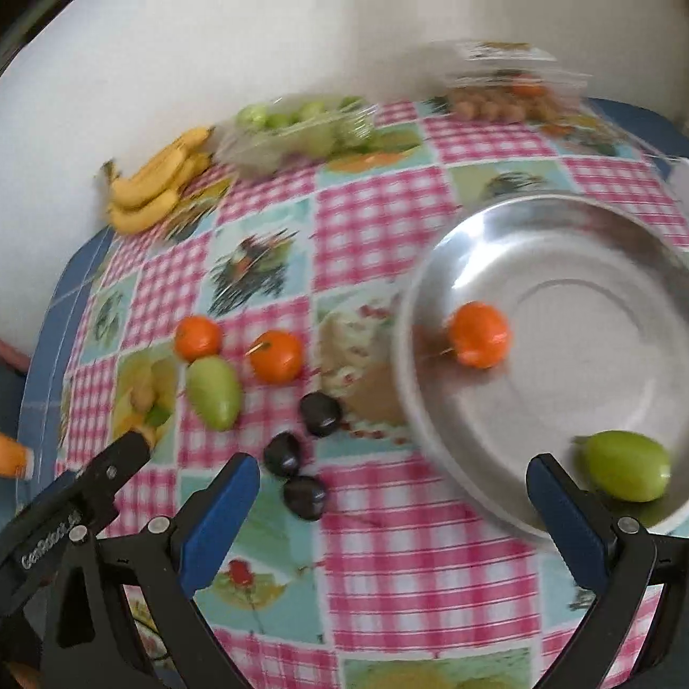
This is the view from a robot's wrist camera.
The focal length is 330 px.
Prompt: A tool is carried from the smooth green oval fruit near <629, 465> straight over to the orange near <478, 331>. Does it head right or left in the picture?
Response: left

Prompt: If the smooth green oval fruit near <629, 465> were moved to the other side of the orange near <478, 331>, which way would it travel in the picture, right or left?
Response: left

